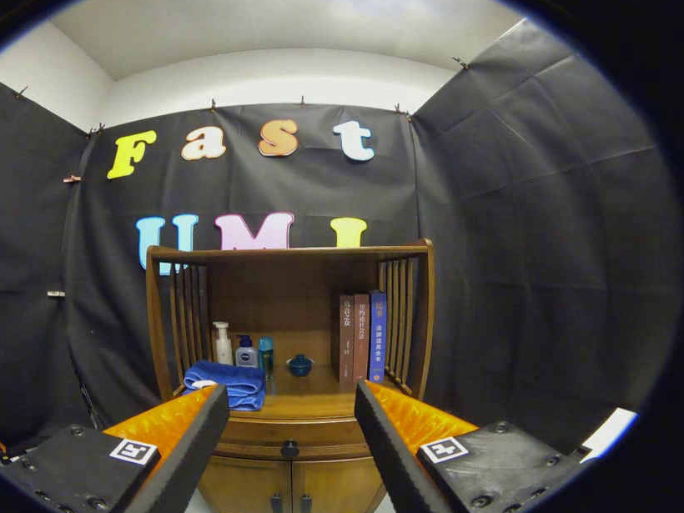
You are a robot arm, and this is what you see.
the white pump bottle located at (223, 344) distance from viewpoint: 0.622 m
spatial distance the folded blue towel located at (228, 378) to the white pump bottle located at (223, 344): 0.144 m
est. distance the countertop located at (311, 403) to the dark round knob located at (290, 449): 0.133 m
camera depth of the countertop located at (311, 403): 0.511 m
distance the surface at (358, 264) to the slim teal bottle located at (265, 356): 0.407 m
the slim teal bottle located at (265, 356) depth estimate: 0.632 m
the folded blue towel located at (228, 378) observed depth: 0.501 m
